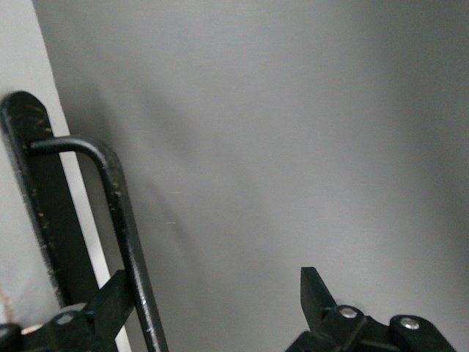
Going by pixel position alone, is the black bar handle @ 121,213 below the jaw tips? no
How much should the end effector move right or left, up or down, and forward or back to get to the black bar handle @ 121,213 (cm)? left 4.6 centimeters, up 4.8 centimeters, back 2.1 centimeters
